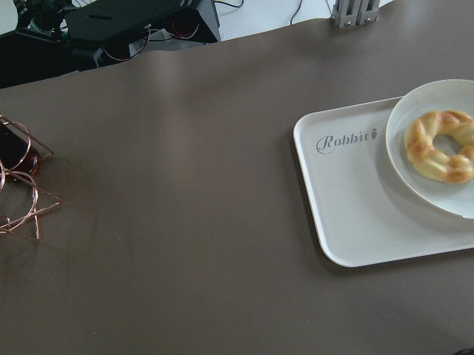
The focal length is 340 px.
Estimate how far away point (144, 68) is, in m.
0.586
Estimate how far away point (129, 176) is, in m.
0.509
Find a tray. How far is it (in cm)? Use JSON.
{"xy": [371, 221], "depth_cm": 43.6}
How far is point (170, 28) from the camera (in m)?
0.668
